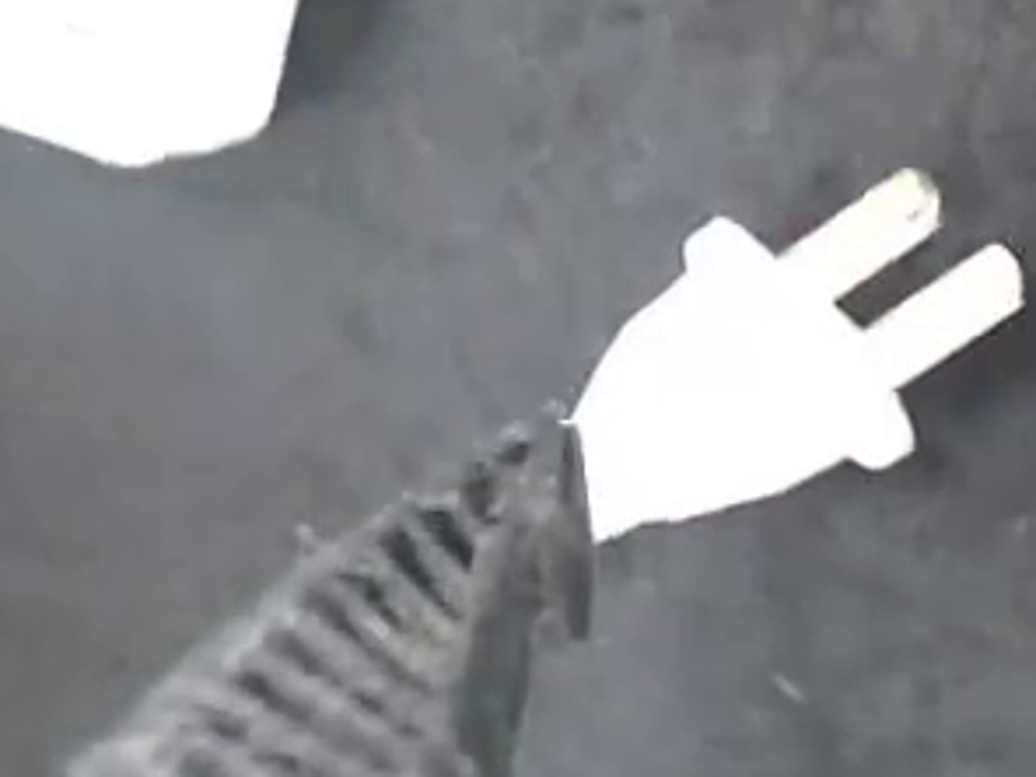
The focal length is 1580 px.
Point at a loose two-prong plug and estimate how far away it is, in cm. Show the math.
Position in the image: (778, 358)
Endpoints: (765, 245), (825, 472)
Span in the image = √((825 - 765)² + (472 - 245)²) = 235 px
Actual span ≈ 2.0 cm
Depth = focal length × actual span / span in the image = 1580 × 2.0 / 235 = 13.4 cm
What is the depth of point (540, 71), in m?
0.14
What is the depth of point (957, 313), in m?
0.13
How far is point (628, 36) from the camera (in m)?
0.14
